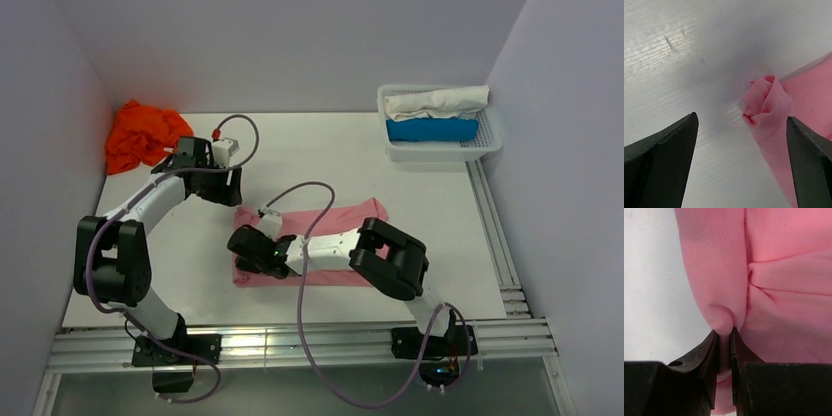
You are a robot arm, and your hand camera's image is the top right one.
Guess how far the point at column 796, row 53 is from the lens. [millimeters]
215 millimeters
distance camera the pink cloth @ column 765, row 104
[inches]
8.5 inches
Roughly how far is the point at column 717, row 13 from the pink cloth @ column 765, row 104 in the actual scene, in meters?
0.097 meters
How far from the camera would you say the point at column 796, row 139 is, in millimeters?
120 millimeters
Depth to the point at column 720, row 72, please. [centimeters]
21.5 centimeters
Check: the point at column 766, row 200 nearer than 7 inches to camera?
no
